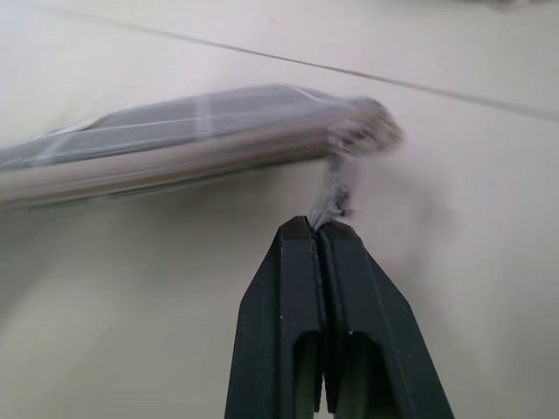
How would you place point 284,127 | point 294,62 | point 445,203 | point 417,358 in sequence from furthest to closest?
point 294,62
point 445,203
point 284,127
point 417,358

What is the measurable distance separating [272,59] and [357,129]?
16.4 cm

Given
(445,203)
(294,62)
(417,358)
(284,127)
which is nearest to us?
(417,358)

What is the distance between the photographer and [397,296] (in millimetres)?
65

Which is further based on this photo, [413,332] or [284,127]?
[284,127]

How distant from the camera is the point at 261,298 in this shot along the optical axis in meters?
0.064

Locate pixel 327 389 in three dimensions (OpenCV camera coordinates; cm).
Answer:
(1.0, 3.4, 6.5)

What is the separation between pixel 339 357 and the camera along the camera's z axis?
0.061 metres

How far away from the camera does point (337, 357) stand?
0.061 m

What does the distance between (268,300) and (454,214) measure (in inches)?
3.89

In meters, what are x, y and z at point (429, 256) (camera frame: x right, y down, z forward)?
(0.055, 0.017, 0.123)

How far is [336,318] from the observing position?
0.060 m

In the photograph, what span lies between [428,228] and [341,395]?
84 millimetres

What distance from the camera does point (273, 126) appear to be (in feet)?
0.291

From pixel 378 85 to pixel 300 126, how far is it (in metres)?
0.132

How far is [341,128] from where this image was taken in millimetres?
87

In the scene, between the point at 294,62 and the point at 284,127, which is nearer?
the point at 284,127

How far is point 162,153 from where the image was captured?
0.294 ft

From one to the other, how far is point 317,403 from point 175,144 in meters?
0.068

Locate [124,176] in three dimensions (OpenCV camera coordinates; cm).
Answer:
(-4.0, -0.9, 9.2)

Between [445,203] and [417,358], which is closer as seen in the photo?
[417,358]

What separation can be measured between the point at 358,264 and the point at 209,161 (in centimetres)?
4.6

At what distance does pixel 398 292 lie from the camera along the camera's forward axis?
6.5cm
